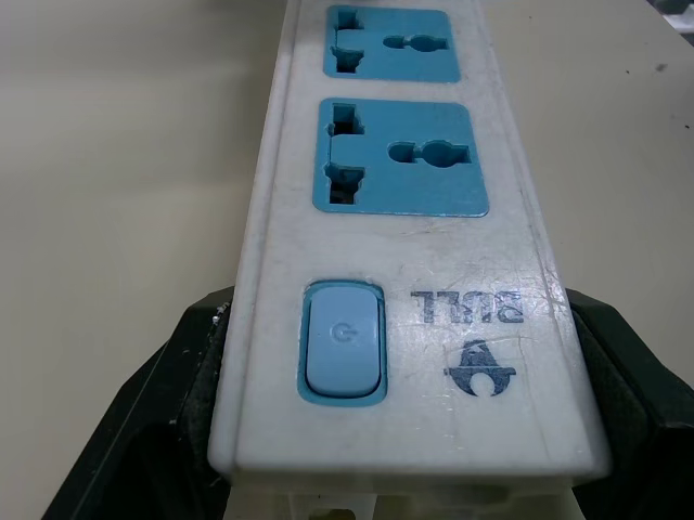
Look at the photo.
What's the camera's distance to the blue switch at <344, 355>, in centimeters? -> 6.5 centimeters.
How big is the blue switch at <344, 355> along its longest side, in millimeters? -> 18 millimeters.
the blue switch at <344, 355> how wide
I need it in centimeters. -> 1.1 centimeters.
